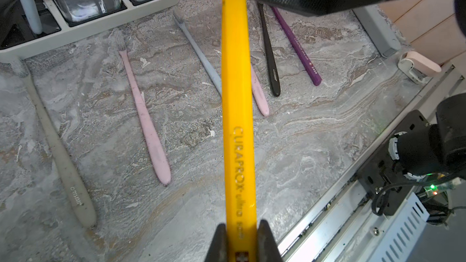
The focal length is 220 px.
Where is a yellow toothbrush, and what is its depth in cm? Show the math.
Location: (235, 51)
Edges: (222, 121), (252, 120)
Span in the image = sqrt((252 - 222)^2 + (121 - 120)^2) = 30 px
Real span ≈ 1.1 cm
Distance from the camera = focal length * real span / span in the image = 220 * 1.1 / 30 = 8.1 cm
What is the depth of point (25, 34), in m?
0.24
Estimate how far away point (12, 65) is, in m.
0.23
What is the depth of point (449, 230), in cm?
34.1
